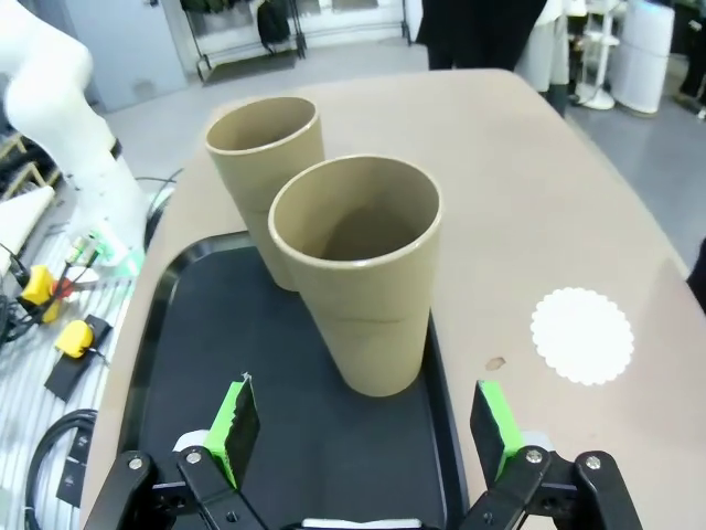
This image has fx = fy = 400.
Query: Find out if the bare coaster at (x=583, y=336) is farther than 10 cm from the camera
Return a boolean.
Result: true
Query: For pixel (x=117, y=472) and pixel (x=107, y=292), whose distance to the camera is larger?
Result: pixel (x=107, y=292)
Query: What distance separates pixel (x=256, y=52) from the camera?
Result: 340.2 cm
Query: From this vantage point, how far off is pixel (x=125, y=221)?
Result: 62.1 cm
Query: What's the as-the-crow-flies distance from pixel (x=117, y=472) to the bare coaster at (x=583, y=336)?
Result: 31.1 cm
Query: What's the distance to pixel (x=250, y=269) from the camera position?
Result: 41.6 cm
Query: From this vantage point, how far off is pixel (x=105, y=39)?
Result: 291.0 cm
